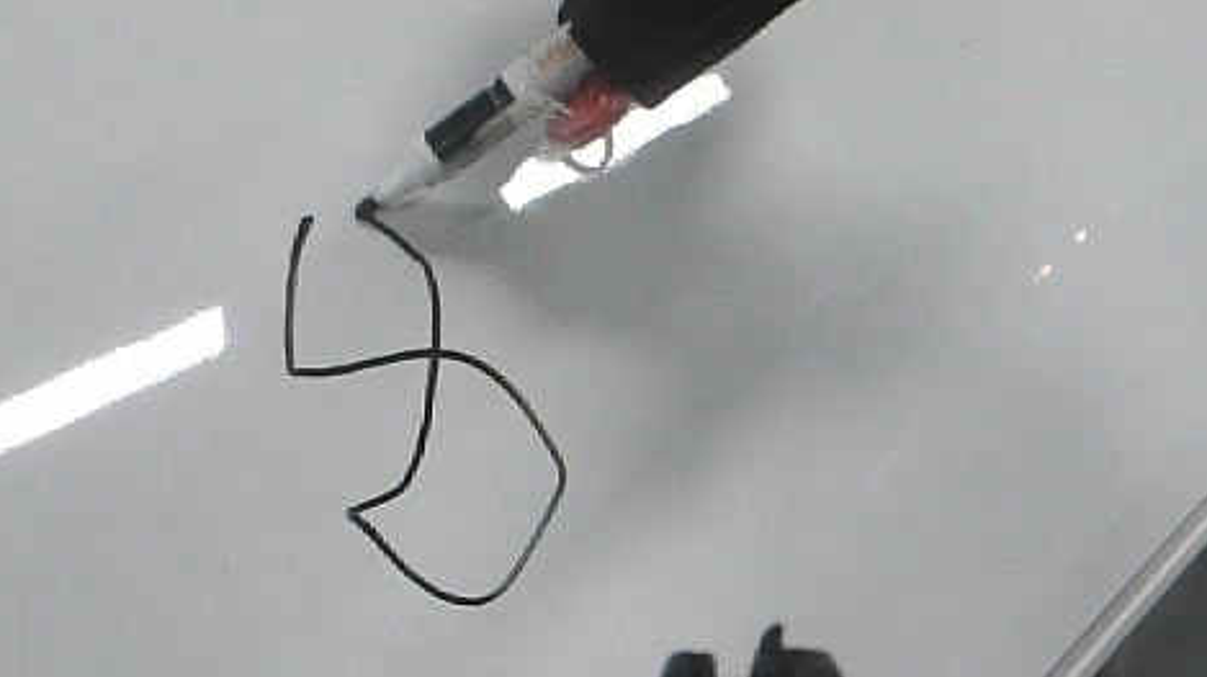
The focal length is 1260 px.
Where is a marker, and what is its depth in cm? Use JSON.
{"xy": [534, 86], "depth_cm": 34.9}
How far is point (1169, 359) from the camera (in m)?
0.616
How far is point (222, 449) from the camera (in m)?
0.336
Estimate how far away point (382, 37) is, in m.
0.374
